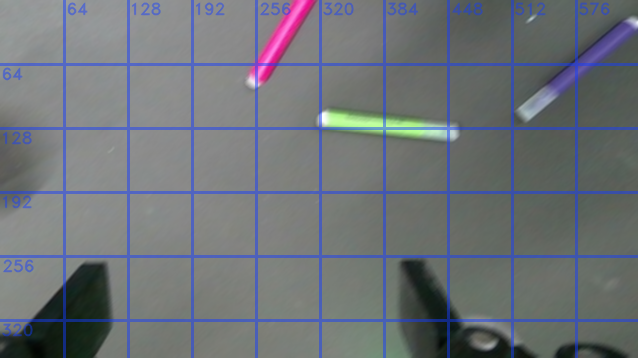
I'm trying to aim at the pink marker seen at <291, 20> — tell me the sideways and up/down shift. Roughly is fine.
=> right 14 millimeters / up 112 millimeters
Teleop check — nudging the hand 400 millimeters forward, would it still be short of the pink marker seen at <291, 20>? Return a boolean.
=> false
